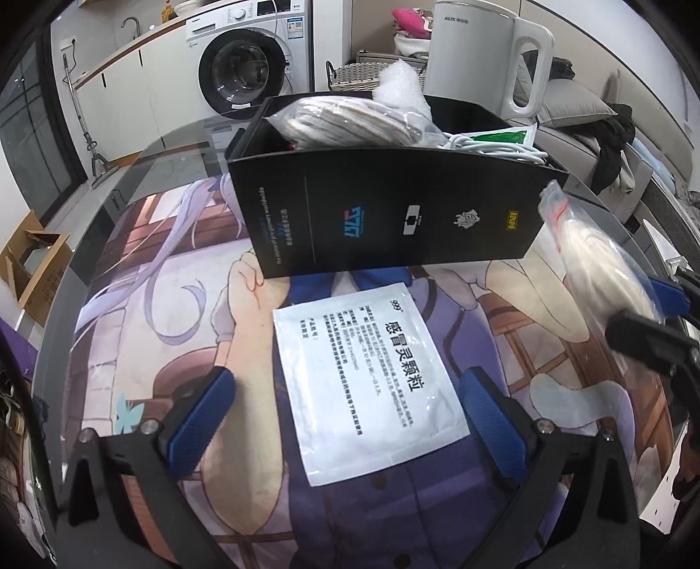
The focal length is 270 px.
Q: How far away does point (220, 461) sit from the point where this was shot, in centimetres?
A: Approx. 9.0 cm
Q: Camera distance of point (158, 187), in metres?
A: Approx. 0.226 m
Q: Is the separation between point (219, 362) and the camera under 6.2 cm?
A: No
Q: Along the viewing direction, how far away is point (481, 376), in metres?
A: Approx. 0.097 m
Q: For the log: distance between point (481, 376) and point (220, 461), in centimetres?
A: Approx. 11.7 cm
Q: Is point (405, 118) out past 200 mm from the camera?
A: No
